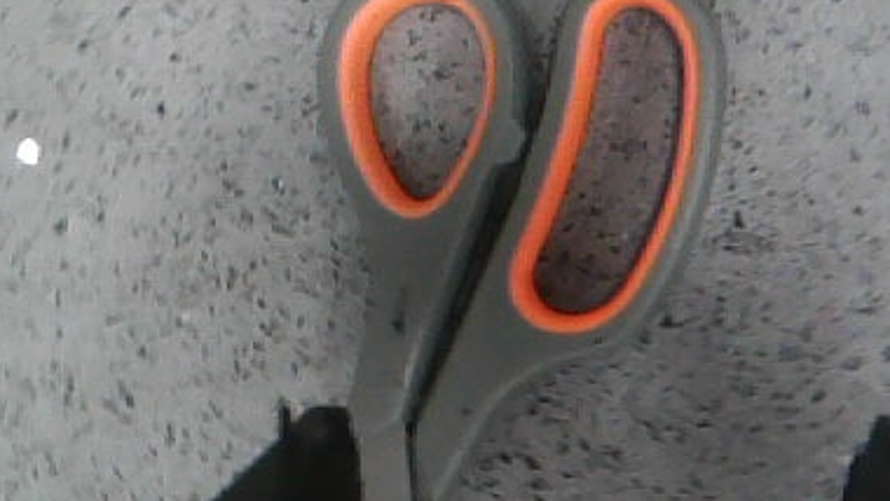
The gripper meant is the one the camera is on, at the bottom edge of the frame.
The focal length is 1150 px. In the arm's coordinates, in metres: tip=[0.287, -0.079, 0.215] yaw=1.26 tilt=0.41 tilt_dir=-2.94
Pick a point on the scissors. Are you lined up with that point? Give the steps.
Scissors: at (460, 324)
Going straight down, the gripper lands at: (704, 344)
Gap right in the picture ≈ -0.044 m
Gap up in the picture ≈ 0.002 m
Picture right, in the arm's axes = (cos(yaw), sin(yaw)) = (cos(1.26), sin(1.26)) = (0.306, 0.952)
Picture up, in the arm's axes = (-sin(yaw), cos(yaw)) = (-0.952, 0.306)
Move = gap right × picture right + gap up × picture up = -0.044 × (0.306, 0.952) + 0.002 × (-0.952, 0.306) = (-0.015, -0.041) m
New position = tip + move = (0.287, -0.079) + (-0.015, -0.041) = (0.272, -0.120) m
Length of the move = √((-0.015)² + (-0.041)²) = 0.044 m
Lined up (within 0.02 m)? 0.044 ≥ 0.02, so no
